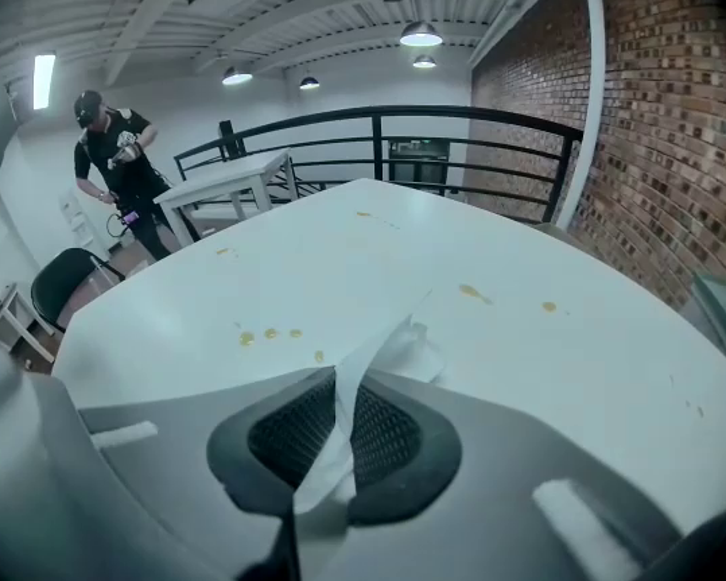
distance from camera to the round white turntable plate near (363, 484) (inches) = Not in frame
viewer distance to the black railing near (454, 132) (inches) = 162.0
tissue position in the image = (410, 349)
sensor-to-point at (470, 95) distance (inches) = 133.4
